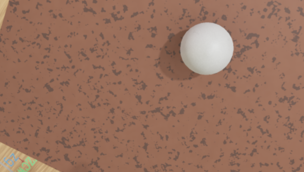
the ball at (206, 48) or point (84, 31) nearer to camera ball at (206, 48)
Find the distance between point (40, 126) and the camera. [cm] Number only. 27.9
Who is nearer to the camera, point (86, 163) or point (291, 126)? point (291, 126)
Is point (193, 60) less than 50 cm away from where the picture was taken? Yes
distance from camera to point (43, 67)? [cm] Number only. 25.8
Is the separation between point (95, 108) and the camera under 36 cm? Yes
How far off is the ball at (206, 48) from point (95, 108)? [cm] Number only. 12.4
